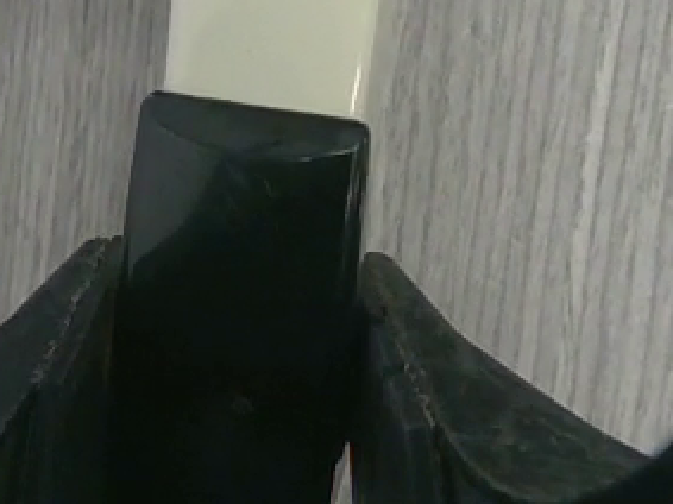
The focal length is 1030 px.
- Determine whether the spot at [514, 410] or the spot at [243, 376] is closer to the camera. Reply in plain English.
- Of the spot at [514, 410] and the spot at [243, 376], the lower depth value goes to the spot at [514, 410].
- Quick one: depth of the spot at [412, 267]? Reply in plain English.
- In camera coordinates, the spot at [412, 267] has a depth of 0.185 m.
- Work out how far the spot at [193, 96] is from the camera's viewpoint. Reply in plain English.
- The depth of the spot at [193, 96] is 0.113 m.
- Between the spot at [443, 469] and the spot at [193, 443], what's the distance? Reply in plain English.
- The spot at [443, 469] and the spot at [193, 443] are 0.048 m apart.
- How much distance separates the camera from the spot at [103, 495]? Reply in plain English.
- From the lens, the spot at [103, 495] is about 0.122 m away.
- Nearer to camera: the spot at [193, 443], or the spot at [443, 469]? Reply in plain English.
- Comparing how far the spot at [193, 443] and the spot at [443, 469] are from the camera, the nearer is the spot at [443, 469].
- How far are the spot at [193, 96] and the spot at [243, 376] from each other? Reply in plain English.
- The straight-line distance between the spot at [193, 96] and the spot at [243, 376] is 0.032 m.
